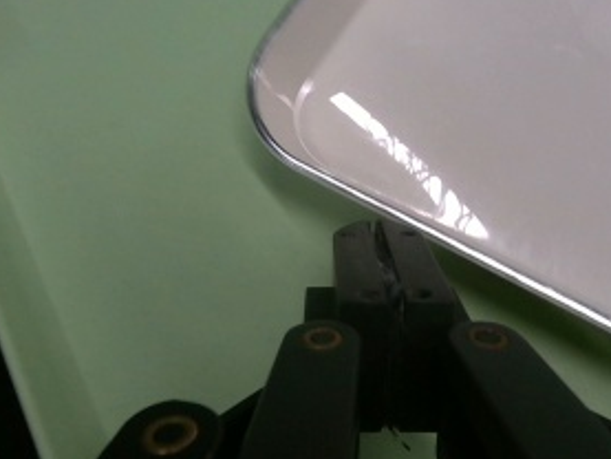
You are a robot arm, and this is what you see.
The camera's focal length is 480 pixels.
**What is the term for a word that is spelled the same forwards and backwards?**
Such a word is called a palindrome.

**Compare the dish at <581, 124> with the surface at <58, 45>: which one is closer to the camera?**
The dish at <581, 124>

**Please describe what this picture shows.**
The picture shows a dark robotic gripper with its jaws closed, positioned near the edge of a shiny, pale tray with a metallic-looking rim on a green surface.

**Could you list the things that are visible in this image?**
A dark gripper, a shiny pale tray with a metallic-looking rim, and a green surface are visible.

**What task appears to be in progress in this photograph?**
The gripper is positioned at the edge of a pale tray, possibly to grasp or move it, although the exact task is not certain.

